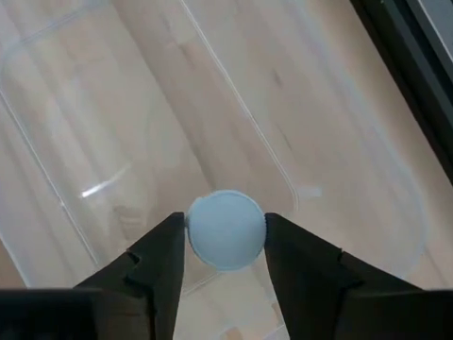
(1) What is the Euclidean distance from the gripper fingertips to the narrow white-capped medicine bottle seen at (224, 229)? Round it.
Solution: I estimate 1 cm.
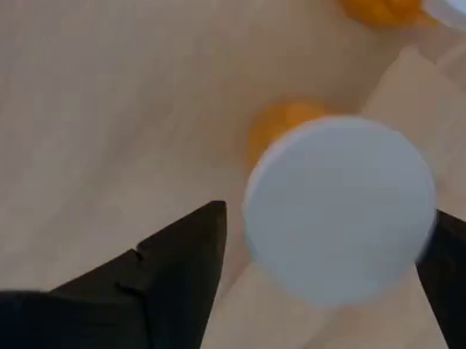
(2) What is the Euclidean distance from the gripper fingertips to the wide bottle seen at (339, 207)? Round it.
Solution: I estimate 3 cm.
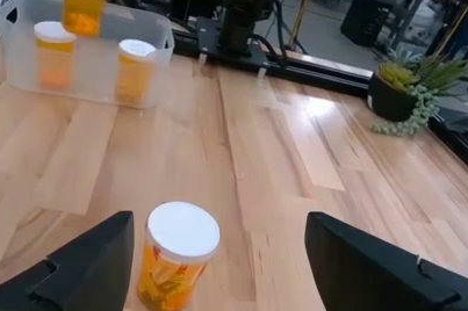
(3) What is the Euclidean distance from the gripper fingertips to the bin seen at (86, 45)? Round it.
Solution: I estimate 39 cm.
